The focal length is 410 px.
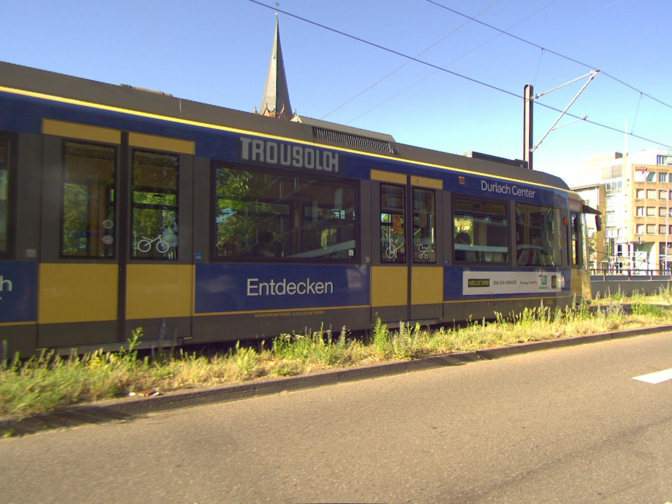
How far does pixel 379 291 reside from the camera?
6580 mm

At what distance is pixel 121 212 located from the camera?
4.73 m

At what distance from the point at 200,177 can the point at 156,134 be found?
2.41 m

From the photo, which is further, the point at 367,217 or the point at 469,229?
the point at 469,229

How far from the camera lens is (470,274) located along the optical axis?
7.66 m

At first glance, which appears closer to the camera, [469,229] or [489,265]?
[489,265]

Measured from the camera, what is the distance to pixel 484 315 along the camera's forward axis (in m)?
8.11

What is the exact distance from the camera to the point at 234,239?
18.5 ft

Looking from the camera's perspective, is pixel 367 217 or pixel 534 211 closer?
pixel 367 217

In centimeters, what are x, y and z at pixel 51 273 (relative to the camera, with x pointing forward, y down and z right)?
(446, 22, -302)

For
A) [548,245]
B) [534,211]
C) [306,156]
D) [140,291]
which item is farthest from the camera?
[534,211]

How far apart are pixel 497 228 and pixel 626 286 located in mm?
13443

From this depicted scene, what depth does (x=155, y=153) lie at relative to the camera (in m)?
4.95

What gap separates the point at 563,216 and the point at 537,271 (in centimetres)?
172

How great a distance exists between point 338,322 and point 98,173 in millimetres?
4559

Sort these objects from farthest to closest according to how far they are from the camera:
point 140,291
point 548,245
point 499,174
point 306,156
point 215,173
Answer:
point 548,245
point 499,174
point 215,173
point 306,156
point 140,291

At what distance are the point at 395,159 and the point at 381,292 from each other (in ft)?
6.92

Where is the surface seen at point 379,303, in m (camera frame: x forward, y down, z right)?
(6.61, 0.80, 0.69)

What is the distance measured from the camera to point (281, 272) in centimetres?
574

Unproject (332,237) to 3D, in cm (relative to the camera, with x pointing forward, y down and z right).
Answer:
(617, -20, -5)

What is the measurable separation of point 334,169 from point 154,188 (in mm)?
2528

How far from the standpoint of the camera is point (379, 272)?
260 inches

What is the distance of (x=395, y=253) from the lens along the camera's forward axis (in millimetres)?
6765
